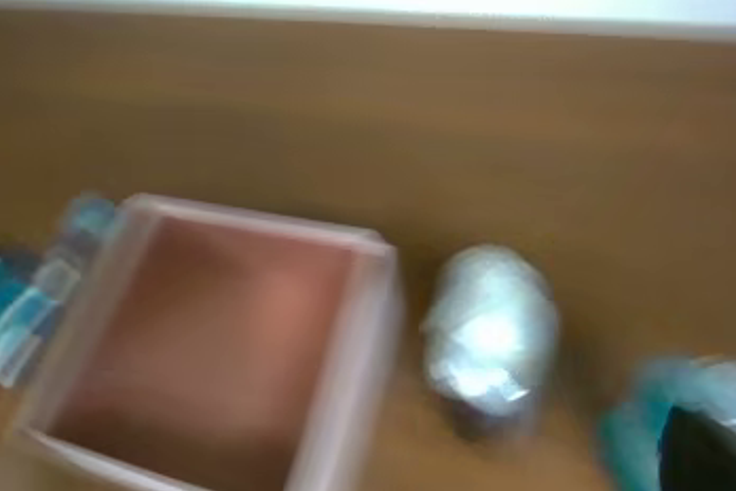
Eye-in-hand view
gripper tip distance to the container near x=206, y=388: 449 mm.
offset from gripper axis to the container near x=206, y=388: 57 mm to the left, 276 mm down.
